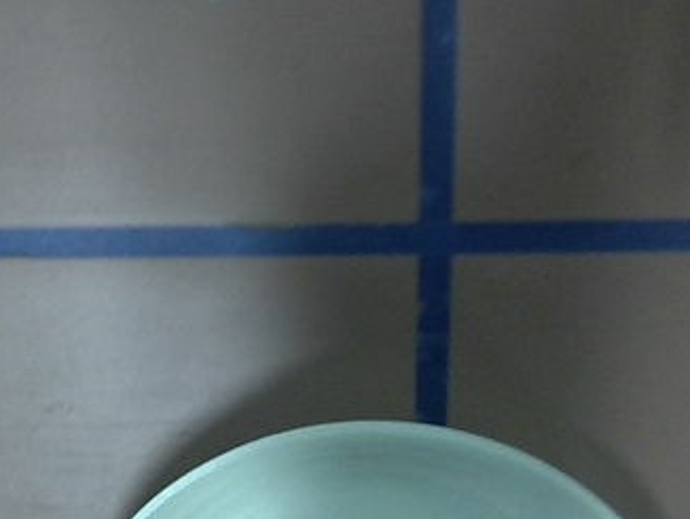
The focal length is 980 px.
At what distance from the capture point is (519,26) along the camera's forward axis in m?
0.284

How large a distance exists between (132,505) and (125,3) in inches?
6.18

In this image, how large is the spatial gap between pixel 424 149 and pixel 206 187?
0.064m

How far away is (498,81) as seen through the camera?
0.287m

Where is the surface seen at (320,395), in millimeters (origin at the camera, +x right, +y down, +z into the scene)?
(-8, 43, 307)

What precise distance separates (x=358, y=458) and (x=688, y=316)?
0.108 metres

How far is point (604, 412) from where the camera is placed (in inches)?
12.25

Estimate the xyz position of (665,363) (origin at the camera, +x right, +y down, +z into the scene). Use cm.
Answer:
(9.7, 3.2, 30.8)

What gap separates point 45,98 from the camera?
0.931 ft

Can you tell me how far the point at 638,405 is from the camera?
311 millimetres

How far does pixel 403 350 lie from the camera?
30.5 centimetres

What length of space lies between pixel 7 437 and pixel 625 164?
0.208m

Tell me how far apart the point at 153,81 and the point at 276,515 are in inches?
5.55

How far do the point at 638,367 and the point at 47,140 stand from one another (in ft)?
0.624

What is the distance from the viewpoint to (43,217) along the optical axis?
0.957 feet

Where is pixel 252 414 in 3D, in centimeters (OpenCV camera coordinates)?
(-2.9, 4.9, 30.8)

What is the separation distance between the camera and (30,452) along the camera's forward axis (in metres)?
0.309

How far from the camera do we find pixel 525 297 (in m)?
0.302
